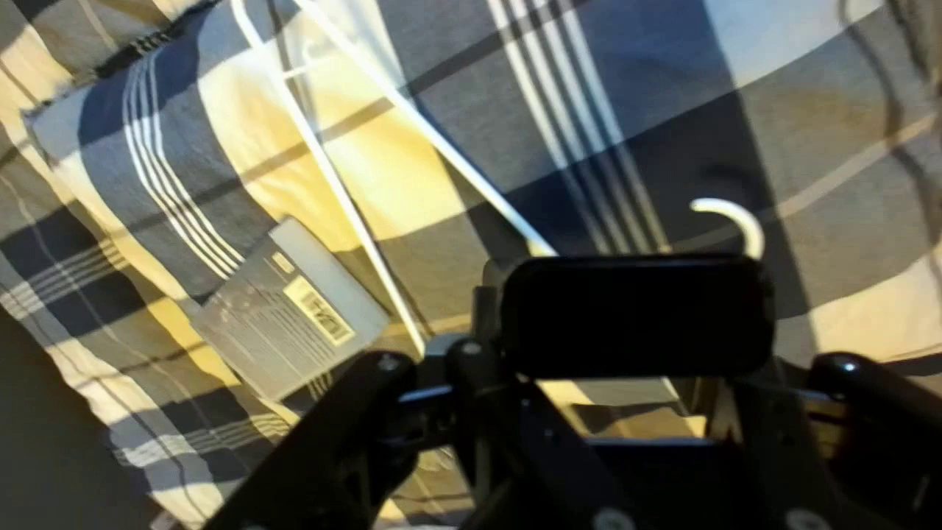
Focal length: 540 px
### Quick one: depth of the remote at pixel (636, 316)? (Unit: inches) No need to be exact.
The range from the camera to the remote at pixel (636, 316) is 4 inches.

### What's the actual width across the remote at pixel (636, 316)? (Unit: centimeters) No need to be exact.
The estimated width of the remote at pixel (636, 316) is 2 centimeters.

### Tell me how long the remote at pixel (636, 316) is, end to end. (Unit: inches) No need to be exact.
The overall length of the remote at pixel (636, 316) works out to 2 inches.

